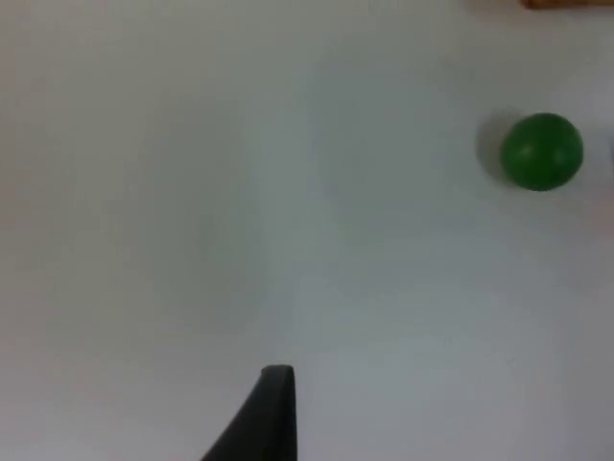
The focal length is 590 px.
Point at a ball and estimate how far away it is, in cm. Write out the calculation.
Position in the image: (542, 151)
Edges: (541, 112), (541, 191)
Apparent span = 191 − 112 = 79 px
Real span ≈ 4.3 cm
Distance from the camera = focal length × real span / apparent span = 590 × 4.3 / 79 = 32.1 cm
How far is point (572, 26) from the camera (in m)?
0.38
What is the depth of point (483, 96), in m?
0.36
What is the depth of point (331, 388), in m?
0.32
